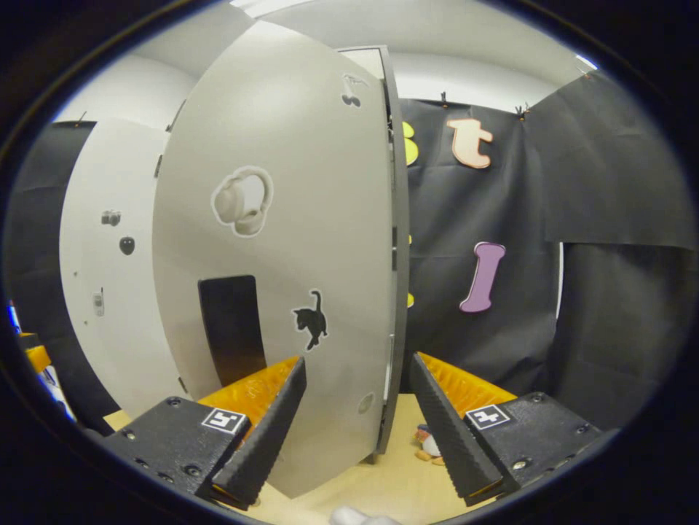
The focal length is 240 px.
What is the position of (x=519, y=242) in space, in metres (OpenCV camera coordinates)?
(0.644, -0.091, 0.713)

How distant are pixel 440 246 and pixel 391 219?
0.574 m

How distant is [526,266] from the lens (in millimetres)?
710

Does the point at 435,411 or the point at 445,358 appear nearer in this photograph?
the point at 435,411

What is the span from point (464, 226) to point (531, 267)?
34.4cm

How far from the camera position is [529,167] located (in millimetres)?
669

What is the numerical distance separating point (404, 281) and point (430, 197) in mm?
618

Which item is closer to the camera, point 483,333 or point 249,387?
point 249,387

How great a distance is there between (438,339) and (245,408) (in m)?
0.865

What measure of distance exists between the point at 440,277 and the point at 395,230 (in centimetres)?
58.9

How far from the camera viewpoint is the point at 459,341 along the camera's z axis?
79.0cm

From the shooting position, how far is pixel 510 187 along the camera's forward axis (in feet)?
2.308

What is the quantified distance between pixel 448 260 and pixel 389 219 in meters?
0.592

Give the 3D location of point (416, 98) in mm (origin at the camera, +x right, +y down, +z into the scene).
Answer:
(289, -808, 743)

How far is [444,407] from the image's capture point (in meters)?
0.077

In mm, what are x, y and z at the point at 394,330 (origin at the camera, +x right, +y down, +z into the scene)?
(59, 101, 290)

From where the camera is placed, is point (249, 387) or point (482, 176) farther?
point (482, 176)

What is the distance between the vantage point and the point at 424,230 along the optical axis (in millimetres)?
789

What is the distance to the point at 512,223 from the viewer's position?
71.5 centimetres

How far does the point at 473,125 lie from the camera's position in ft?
2.316

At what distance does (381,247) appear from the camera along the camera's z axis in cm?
26.3
